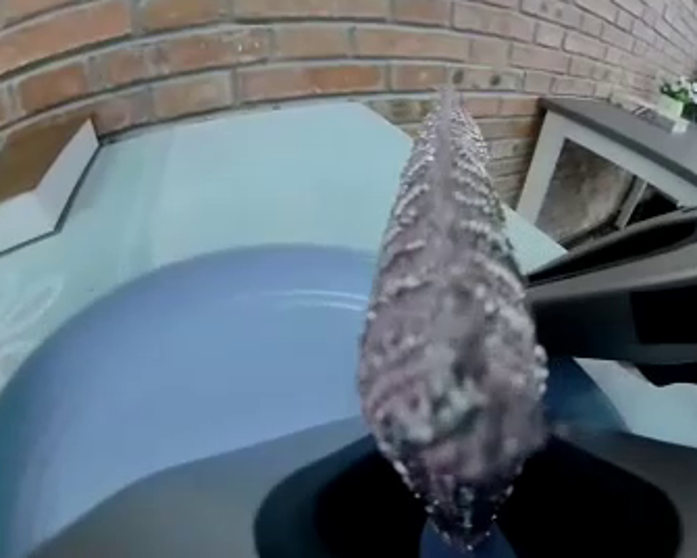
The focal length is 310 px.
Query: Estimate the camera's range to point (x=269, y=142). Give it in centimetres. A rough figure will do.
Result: 37 centimetres
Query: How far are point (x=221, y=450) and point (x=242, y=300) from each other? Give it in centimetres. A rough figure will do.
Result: 7 centimetres
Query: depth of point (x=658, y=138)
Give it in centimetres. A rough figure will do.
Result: 48 centimetres
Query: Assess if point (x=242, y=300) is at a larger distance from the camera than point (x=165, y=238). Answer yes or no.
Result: no
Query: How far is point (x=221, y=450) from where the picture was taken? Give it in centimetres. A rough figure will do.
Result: 13 centimetres
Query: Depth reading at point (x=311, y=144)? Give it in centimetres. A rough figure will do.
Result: 36 centimetres
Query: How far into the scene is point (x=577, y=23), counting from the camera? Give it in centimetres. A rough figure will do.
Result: 51 centimetres
